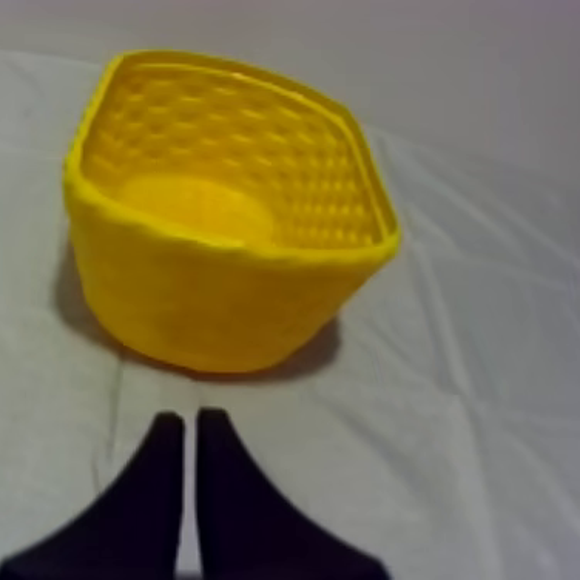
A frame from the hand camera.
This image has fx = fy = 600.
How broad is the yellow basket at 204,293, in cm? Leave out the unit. 16.3
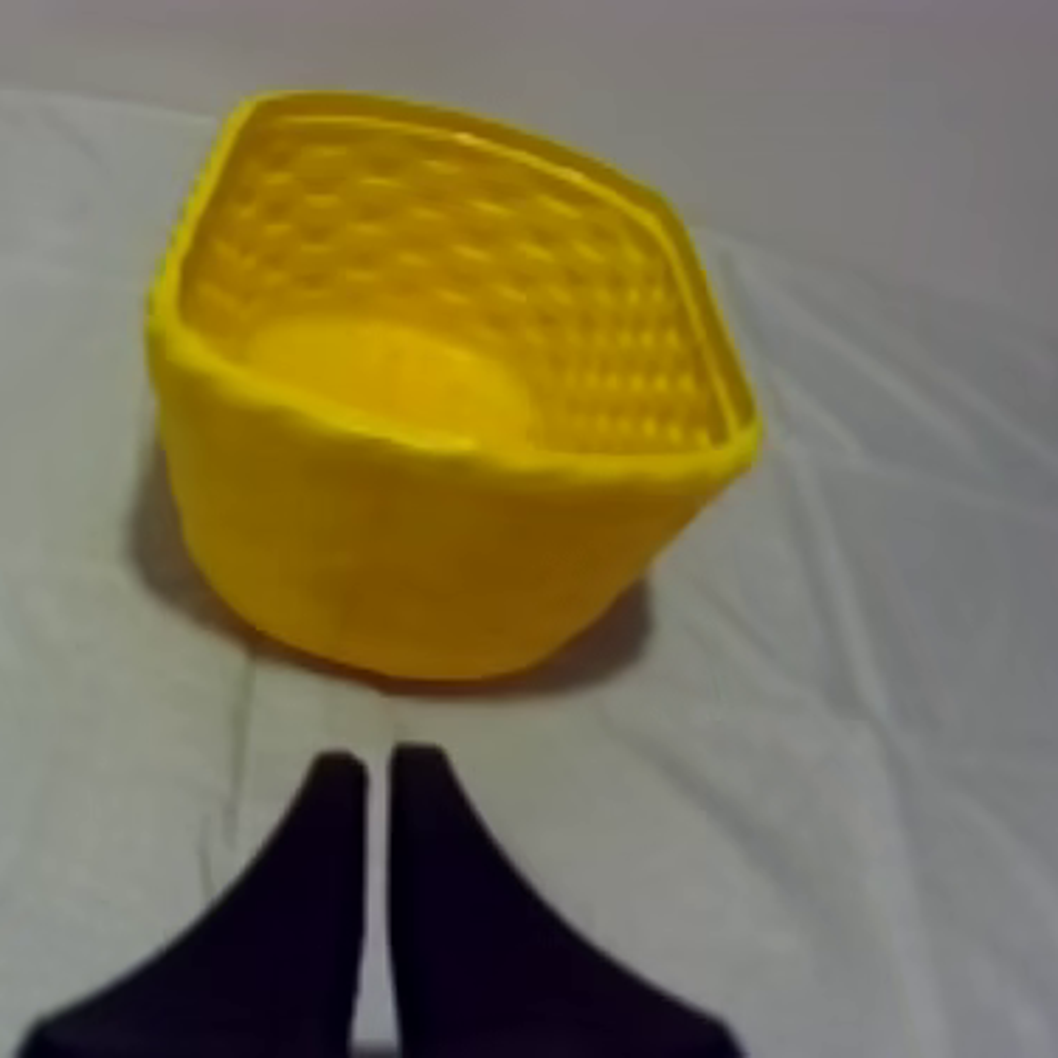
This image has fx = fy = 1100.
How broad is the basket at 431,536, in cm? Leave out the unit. 16.2
